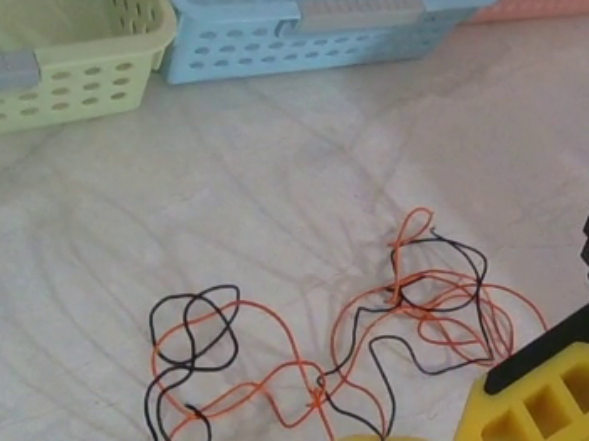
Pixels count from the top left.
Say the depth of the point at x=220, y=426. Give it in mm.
About 338 millimeters from the camera.
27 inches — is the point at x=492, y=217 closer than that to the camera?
Yes.
